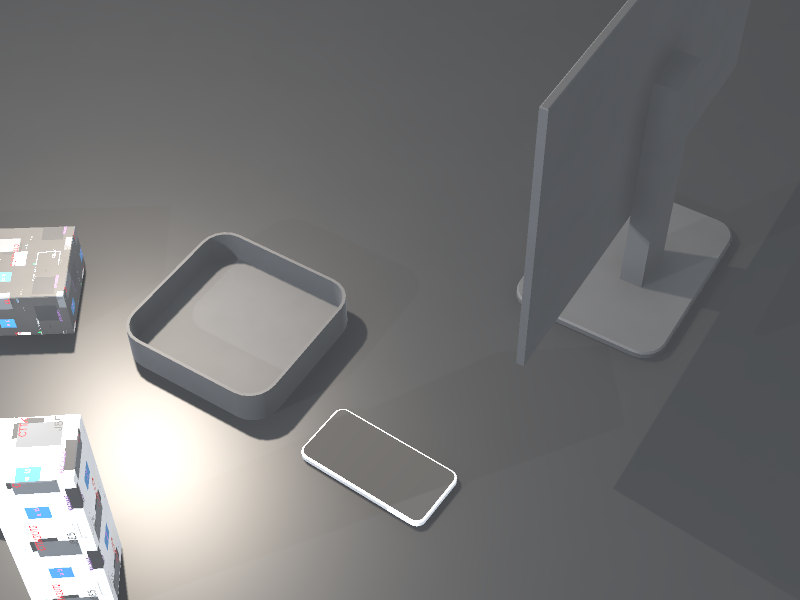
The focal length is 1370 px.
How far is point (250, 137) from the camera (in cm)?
162.6
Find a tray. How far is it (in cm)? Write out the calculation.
Pixel: (238, 325)
Endpoints: (161, 282), (315, 364)
Size in pixels = √((315 - 161)² + (364 - 282)²) = 174 px
Physical size ≈ 18.7 cm
Distance from the camera = focal length · physical size / size in pixels = 1370 · 18.7 / 174 = 147.2 cm
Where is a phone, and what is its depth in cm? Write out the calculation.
Pixel: (379, 467)
Endpoints: (319, 429), (440, 503)
Size in pixels = √((440 - 319)² + (503 - 429)²) = 142 px
Physical size ≈ 14.2 cm
Distance from the camera = focal length · physical size / size in pixels = 1370 · 14.2 / 142 = 137.0 cm
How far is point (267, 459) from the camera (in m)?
1.323
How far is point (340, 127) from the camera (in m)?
1.636
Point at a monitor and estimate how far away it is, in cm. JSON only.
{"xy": [623, 172], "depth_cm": 130.0}
